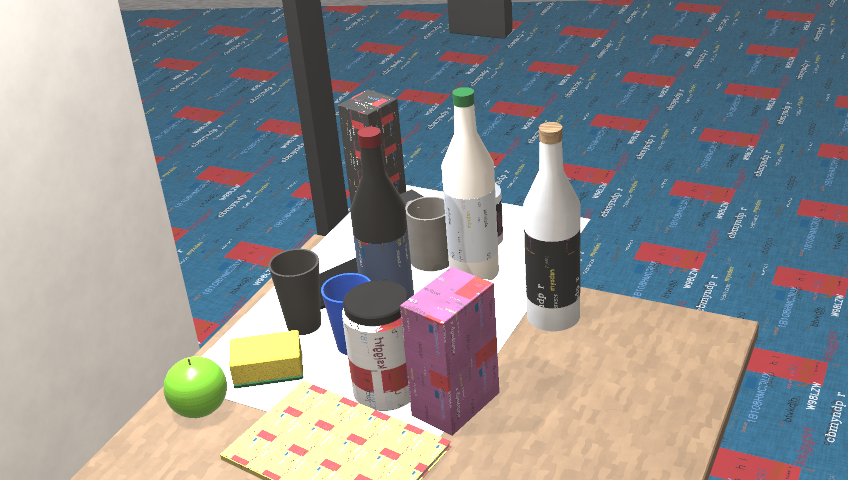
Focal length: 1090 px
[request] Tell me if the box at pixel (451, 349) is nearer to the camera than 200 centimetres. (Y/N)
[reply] Y
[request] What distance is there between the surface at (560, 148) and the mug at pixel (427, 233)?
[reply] The distance is about 31 centimetres.
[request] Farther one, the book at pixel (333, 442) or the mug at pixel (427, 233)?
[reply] I think the mug.
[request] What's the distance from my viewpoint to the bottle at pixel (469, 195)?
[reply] I'd say 156 centimetres.
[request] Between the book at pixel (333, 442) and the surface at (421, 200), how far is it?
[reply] Roughly 47 centimetres in a straight line.
